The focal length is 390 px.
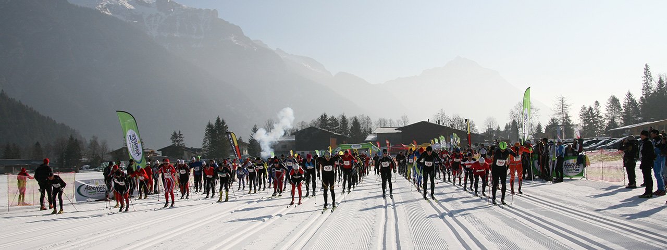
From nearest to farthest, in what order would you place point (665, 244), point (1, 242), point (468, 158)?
1. point (665, 244)
2. point (1, 242)
3. point (468, 158)

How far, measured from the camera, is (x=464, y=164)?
1825cm

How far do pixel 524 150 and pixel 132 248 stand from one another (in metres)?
13.0

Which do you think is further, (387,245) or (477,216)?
(477,216)

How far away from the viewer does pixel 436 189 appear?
18.4 m

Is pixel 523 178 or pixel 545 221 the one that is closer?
pixel 545 221

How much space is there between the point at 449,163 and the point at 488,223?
1327 cm

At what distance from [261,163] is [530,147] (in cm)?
1369

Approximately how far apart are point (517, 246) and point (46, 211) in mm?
16436

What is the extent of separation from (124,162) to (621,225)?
85.6m

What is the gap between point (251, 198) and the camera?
58.7ft

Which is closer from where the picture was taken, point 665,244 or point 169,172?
point 665,244

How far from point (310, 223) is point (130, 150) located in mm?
12200

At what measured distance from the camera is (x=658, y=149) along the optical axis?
41.3ft

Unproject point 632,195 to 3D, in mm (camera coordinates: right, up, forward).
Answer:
(9733, -2300, 12797)

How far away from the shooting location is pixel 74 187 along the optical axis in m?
18.4

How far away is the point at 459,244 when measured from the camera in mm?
7348

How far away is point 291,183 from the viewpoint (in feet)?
50.0

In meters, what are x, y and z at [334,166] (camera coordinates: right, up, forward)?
(0.03, -1.45, 13.76)

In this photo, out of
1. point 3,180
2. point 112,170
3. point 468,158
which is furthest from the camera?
point 3,180

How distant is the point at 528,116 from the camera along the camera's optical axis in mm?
20344

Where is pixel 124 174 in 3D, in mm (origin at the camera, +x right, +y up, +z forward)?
(-7542, -1775, 14164)

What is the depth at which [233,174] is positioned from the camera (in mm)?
25844
